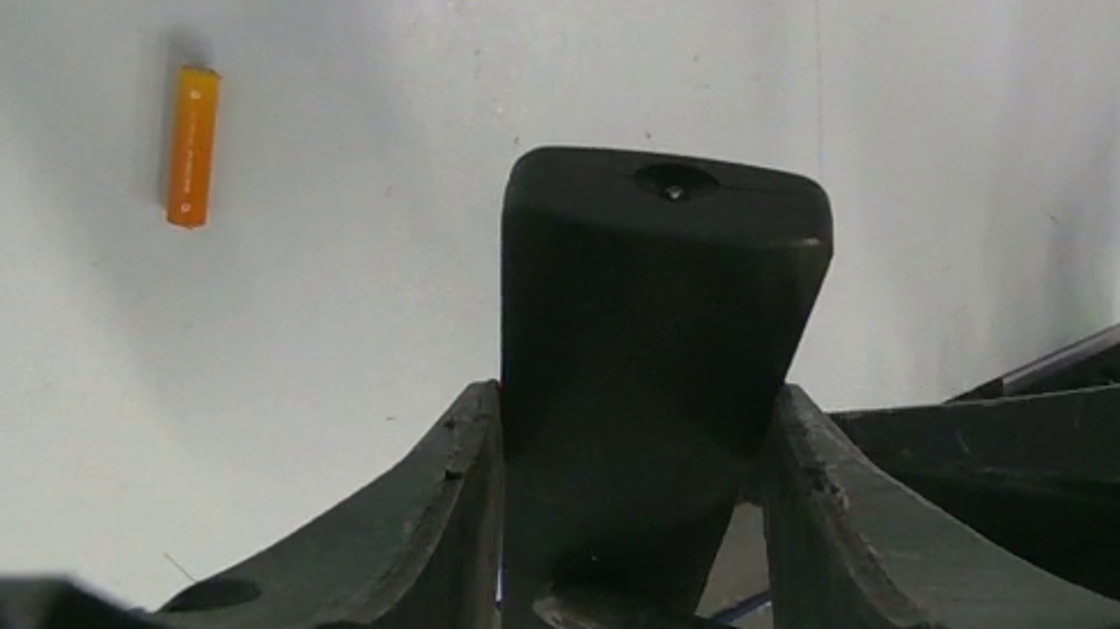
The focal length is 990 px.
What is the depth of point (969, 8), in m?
0.41
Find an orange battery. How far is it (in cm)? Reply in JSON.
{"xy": [198, 95], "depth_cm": 26.1}
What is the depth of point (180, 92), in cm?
26.2
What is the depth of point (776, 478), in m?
0.12
